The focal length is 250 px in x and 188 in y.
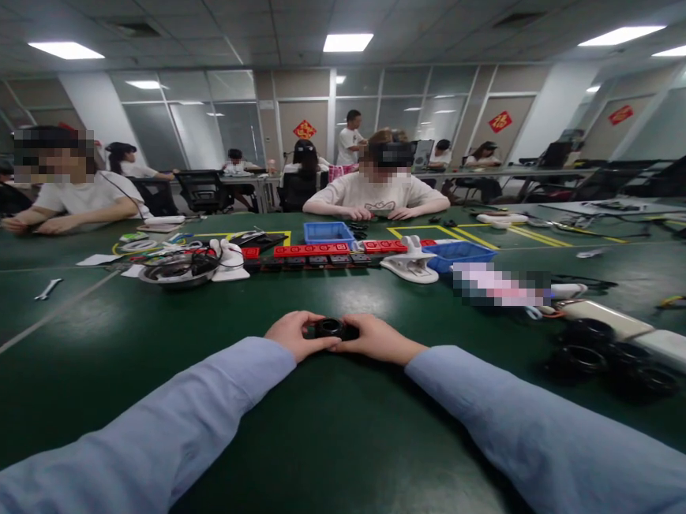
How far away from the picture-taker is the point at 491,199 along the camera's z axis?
4.138 m

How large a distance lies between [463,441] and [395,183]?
1.218m

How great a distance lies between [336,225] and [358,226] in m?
0.127

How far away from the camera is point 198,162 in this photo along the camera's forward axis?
218.49 inches

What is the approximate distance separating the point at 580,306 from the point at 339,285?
0.413 meters

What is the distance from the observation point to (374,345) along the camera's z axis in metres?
0.320

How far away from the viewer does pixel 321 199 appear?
1151 millimetres

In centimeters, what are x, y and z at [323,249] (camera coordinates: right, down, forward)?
(-5.3, -2.5, 63.1)

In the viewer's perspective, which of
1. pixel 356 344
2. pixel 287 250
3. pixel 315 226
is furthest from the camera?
pixel 315 226

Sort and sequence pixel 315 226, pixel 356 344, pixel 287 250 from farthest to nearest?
pixel 315 226, pixel 287 250, pixel 356 344

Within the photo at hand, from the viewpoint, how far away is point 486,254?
632 mm

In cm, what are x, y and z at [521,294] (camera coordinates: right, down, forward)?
(29.9, 8.7, 46.7)

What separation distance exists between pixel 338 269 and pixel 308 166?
1.930 metres

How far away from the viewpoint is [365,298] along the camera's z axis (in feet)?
1.670

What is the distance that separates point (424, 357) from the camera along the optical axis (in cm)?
28.9

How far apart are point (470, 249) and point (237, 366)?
0.654 meters

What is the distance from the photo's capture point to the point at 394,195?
124.9cm

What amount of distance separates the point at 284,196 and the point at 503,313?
256.4cm

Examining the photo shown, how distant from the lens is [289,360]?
27.7 cm

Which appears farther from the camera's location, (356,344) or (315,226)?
(315,226)

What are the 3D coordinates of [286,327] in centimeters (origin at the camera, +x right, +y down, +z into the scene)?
(-7.7, 12.7, 31.8)
